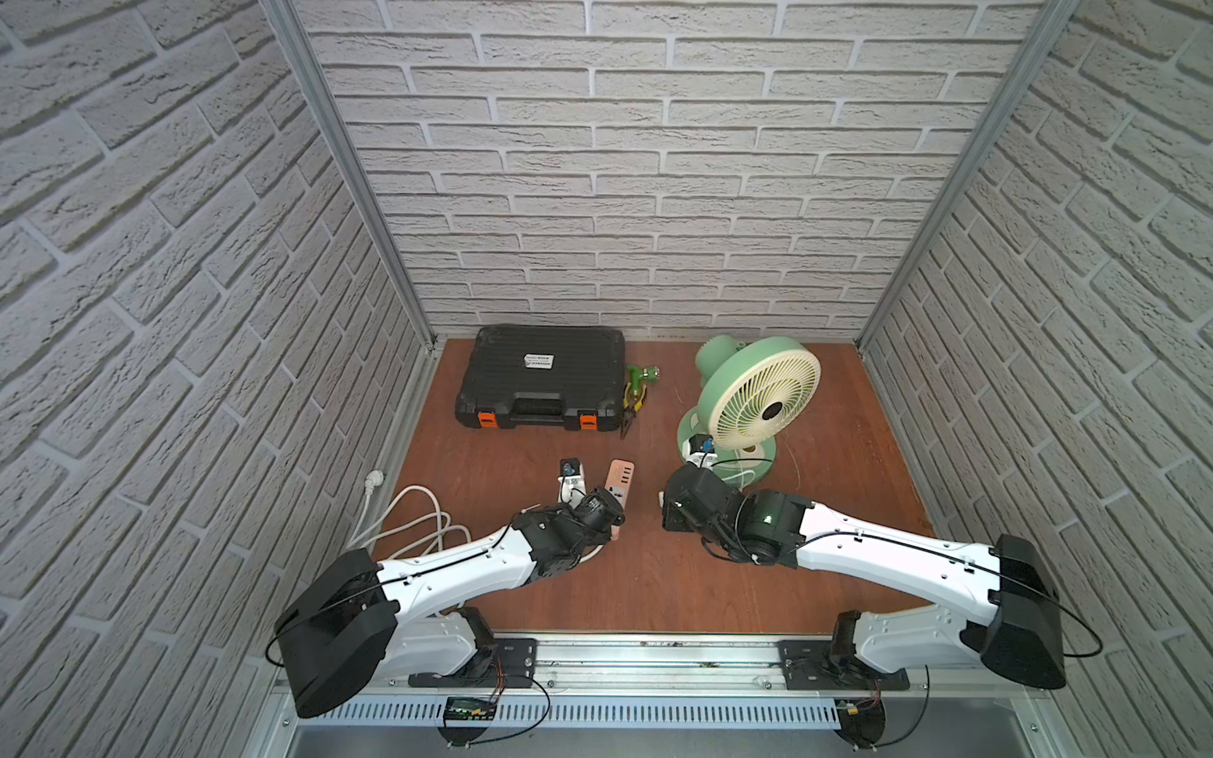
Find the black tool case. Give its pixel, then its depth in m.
(511, 376), 1.053 m
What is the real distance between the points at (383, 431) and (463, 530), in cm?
34.6
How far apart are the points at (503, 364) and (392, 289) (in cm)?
31.6
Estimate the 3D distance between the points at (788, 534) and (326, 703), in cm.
48.7
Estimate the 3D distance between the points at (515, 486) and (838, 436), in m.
0.732
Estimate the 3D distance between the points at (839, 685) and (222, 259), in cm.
110.5
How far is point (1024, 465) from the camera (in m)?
0.768
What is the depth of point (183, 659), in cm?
57.8
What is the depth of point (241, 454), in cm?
65.4
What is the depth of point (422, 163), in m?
0.907
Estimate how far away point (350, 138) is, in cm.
86.7
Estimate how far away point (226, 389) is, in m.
0.627
